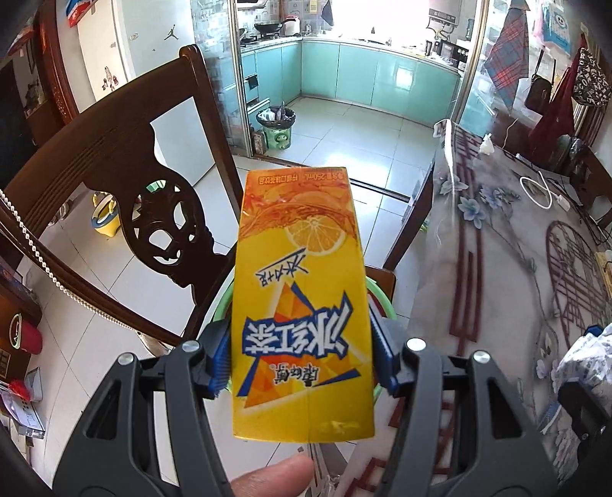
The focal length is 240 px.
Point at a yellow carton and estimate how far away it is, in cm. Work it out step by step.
Pixel: (300, 321)
Endpoints: (232, 306), (367, 303)
Size in pixels = sqrt((367 - 232)**2 + (306 - 303)**2) = 135 px
Physical size ~ 5.4 cm
Depth = focal length * physical size / size in pixels = 240 * 5.4 / 135 = 9.6 cm
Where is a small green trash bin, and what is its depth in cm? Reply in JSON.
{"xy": [277, 133], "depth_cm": 158.1}
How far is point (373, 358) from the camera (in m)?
0.09
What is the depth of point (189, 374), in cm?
6.0
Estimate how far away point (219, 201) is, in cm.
138.3
